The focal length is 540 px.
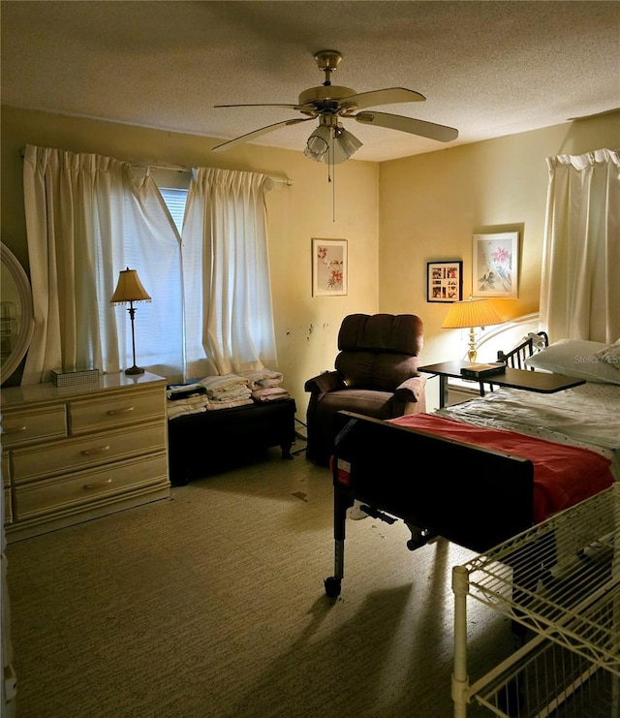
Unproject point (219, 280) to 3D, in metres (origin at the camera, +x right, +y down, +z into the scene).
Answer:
(-0.71, -0.61, 4.25)

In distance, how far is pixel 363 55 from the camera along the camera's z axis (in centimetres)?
263

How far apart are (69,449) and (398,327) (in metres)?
2.58

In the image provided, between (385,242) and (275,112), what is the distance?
6.97 ft

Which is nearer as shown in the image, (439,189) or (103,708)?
(103,708)

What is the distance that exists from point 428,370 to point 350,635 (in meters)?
1.88

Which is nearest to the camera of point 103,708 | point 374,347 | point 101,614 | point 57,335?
point 103,708

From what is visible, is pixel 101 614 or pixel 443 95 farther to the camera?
pixel 443 95

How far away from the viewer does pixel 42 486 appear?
3080mm

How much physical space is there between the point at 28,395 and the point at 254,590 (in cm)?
169

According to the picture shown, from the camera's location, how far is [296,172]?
4.76m

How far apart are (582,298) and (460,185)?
1501 mm

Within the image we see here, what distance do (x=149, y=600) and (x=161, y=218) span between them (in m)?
2.64

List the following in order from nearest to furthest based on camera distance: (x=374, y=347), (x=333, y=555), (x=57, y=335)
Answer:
1. (x=333, y=555)
2. (x=57, y=335)
3. (x=374, y=347)

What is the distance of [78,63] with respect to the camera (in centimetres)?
268

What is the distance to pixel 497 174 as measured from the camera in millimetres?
4430

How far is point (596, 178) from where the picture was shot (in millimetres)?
3775

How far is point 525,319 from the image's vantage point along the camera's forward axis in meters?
4.32

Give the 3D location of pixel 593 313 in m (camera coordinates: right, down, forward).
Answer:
(2.03, -0.33, 3.89)

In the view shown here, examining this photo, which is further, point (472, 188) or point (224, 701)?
point (472, 188)

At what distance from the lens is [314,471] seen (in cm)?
405

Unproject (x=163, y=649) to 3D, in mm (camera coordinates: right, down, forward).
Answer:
(-584, 1156, 2158)

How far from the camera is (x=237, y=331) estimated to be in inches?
174
